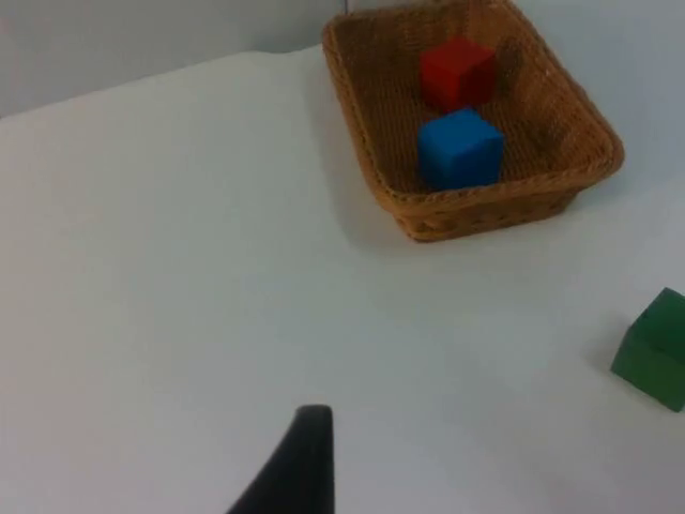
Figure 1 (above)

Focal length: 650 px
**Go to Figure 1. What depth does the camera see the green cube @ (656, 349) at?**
Around 15.9 inches.

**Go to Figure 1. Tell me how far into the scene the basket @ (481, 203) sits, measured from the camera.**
About 18.8 inches from the camera.

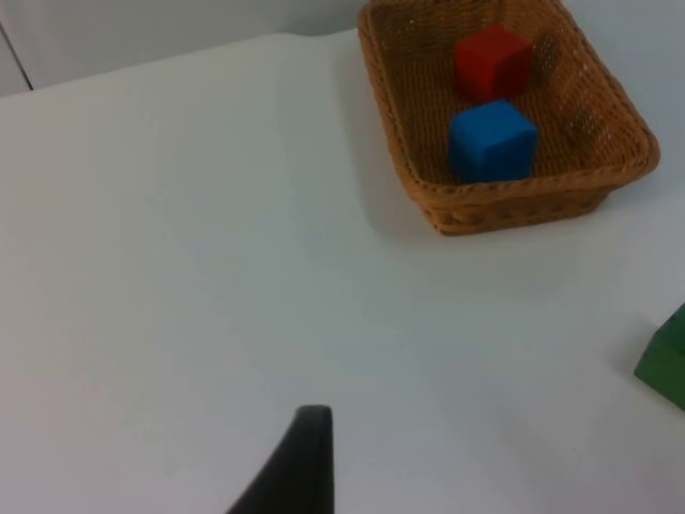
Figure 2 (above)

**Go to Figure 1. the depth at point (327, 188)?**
About 23.0 inches from the camera.

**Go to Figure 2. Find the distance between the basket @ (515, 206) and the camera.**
19.5 inches or so.

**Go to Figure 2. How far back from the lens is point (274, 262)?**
That's 20.5 inches.

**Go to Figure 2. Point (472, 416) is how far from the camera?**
I'd estimate 16.9 inches.

